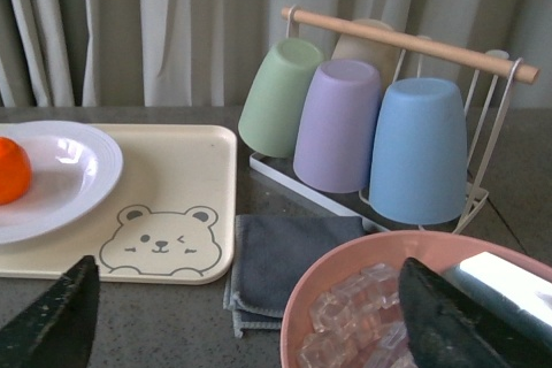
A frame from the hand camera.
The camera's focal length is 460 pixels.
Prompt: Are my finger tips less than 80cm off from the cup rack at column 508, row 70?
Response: yes

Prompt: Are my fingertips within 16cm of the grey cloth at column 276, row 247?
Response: no

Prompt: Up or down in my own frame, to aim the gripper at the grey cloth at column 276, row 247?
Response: down

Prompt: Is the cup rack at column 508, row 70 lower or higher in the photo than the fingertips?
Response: higher

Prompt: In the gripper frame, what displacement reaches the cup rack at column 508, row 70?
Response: 22.3cm right, 4.2cm down, 27.0cm forward

